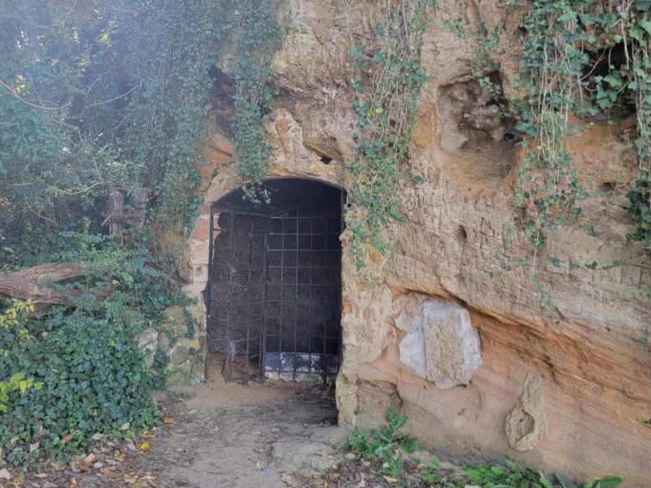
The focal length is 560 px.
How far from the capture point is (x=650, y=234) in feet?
10.8

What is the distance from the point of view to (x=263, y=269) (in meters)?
6.98

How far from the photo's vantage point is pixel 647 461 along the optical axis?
351 centimetres

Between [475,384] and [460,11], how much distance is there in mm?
2792

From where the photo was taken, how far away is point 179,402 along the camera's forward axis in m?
5.44

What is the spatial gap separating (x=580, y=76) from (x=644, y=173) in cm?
74

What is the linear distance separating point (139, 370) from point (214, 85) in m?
2.78

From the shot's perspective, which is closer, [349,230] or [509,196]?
[509,196]

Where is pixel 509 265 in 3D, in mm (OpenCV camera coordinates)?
(1260, 149, 3901)

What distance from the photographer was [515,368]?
4070mm

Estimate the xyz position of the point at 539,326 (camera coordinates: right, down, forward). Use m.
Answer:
(1.43, 0.55, 3.81)

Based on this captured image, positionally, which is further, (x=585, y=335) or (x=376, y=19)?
(x=376, y=19)

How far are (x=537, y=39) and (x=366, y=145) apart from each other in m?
1.40

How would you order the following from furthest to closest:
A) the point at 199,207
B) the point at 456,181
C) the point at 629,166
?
the point at 199,207
the point at 456,181
the point at 629,166

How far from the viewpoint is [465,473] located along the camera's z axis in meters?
4.00

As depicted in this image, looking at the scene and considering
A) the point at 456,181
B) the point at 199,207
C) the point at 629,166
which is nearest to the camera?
the point at 629,166

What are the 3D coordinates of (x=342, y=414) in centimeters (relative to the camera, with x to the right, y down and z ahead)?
(15, 148, 484)

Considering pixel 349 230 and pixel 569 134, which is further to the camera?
pixel 349 230

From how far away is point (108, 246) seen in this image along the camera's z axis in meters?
5.37

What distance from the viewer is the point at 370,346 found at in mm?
4720

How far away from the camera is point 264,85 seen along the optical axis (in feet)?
16.2

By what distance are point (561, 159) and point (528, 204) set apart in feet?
1.17

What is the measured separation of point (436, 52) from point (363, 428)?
3.10m
